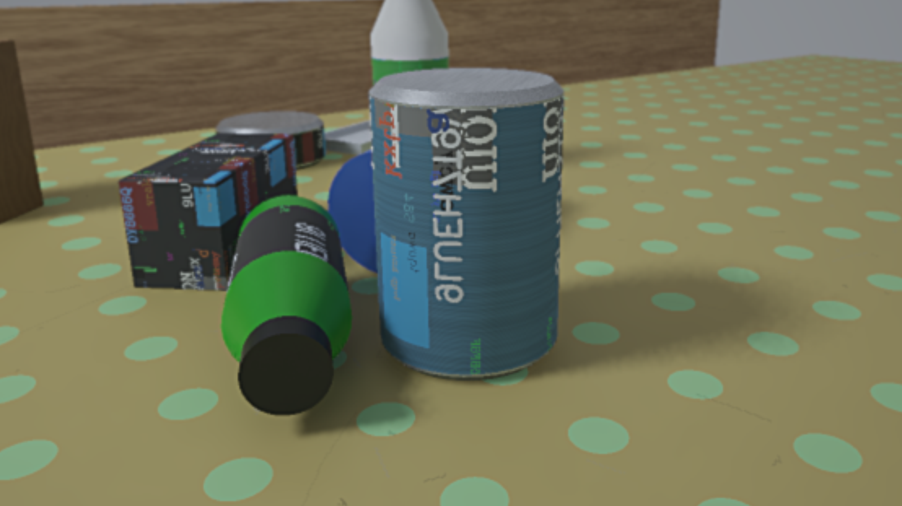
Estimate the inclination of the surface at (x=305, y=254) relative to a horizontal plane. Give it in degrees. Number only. 20
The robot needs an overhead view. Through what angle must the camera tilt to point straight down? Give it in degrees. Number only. 69
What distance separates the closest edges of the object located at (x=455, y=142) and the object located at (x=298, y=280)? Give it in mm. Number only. 12
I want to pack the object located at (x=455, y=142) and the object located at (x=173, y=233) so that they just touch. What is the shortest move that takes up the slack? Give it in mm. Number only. 92
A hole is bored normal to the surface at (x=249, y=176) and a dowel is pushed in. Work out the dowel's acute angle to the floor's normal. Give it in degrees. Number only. 90
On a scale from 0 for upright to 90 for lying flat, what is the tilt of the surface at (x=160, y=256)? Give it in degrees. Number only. 0
